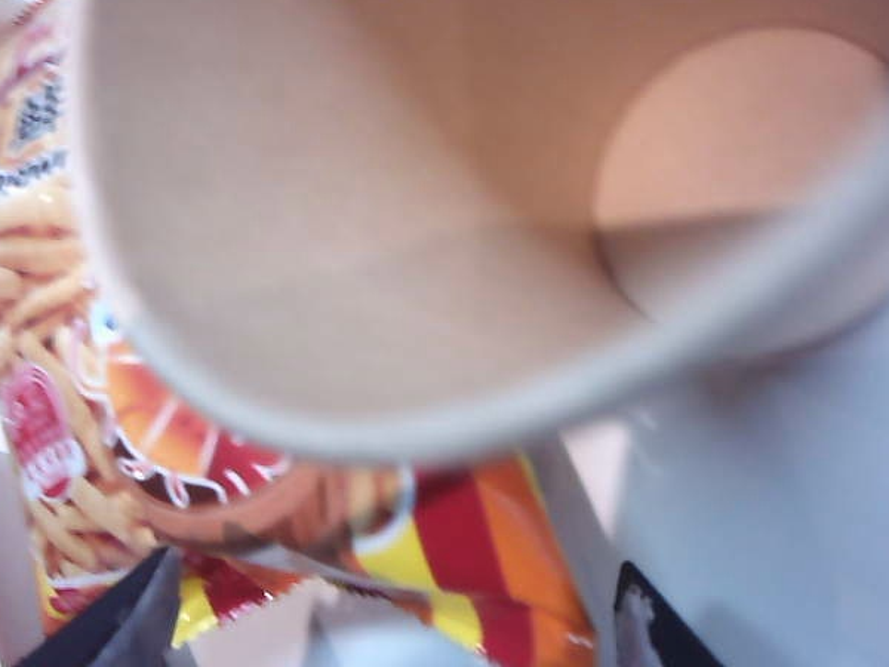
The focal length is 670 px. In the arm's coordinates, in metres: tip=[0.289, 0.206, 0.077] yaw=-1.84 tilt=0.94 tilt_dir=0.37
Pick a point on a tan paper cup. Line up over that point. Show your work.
Tan paper cup: at (307, 129)
Spot straight below the gripper: (444, 560)
Error right in the picture ~ 0.012 m, after correcting for the viewing angle (in raw pixels, the point is left of the landing spot)
Error up in the picture ~ 0.053 m
Picture right, in the arm's axes = (cos(yaw), sin(yaw)) = (cos(-1.84), sin(-1.84)) = (-0.266, -0.964)
Picture up, in the arm's axes = (-sin(yaw), cos(yaw)) = (0.964, -0.266)
Move = error right * picture right + error up * picture up = 0.012 * (-0.266, -0.964) + 0.053 * (0.964, -0.266) = (0.048, -0.026) m
Goal = tip + move = (0.289, 0.206) + (0.048, -0.026) = (0.337, 0.180) m
Distance to move = sqrt(0.048**2 + (-0.026)**2) = 0.055 m
Already lined up (within 0.02 m)? 0.055 >= 0.02, so no
